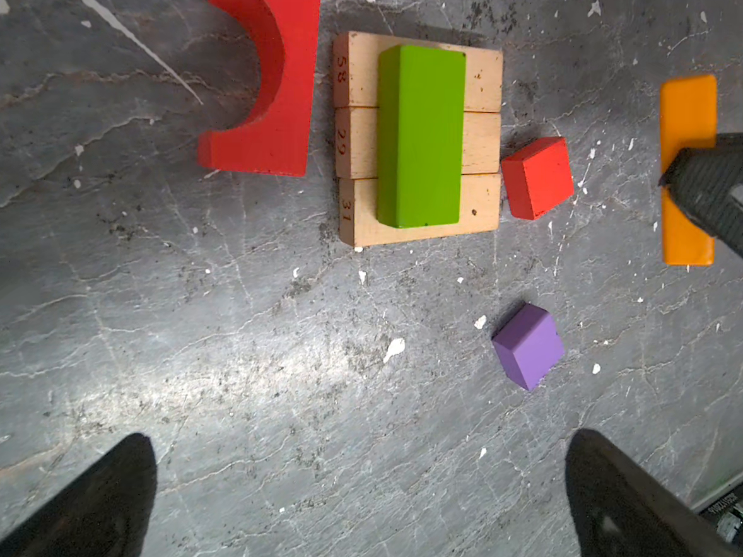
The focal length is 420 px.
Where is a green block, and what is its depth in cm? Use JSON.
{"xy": [419, 135], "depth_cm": 15.2}
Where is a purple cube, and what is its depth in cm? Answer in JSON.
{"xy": [529, 345], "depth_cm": 21.6}
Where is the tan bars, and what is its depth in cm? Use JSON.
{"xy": [482, 77], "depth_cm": 18.0}
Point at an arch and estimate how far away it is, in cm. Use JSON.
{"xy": [275, 57], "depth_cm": 13.2}
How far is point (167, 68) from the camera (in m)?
0.138
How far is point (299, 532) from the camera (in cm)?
18.5
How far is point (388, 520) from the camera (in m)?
0.208
